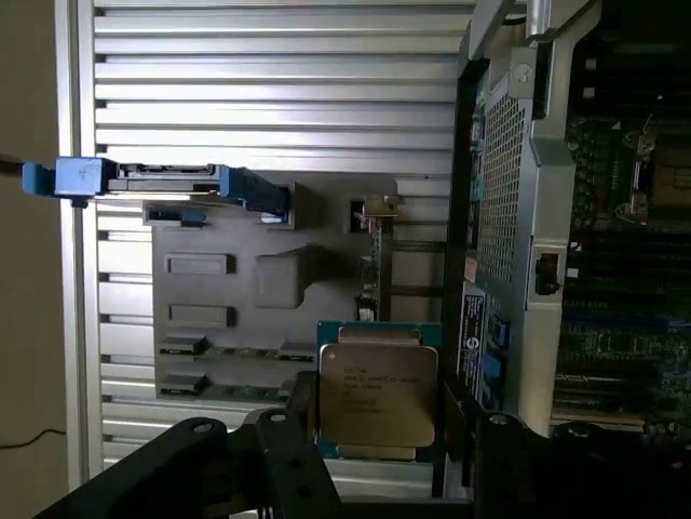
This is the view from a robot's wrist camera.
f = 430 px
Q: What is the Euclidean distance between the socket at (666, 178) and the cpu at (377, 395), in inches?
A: Somewhere around 12.8in.
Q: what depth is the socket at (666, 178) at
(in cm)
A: 32.9cm.
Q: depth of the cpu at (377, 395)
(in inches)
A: Somewhere near 5.4in.
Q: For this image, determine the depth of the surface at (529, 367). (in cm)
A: I'd say 20.0cm.
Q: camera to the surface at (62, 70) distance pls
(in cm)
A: Around 37.3cm.
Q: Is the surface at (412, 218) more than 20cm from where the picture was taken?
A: Yes
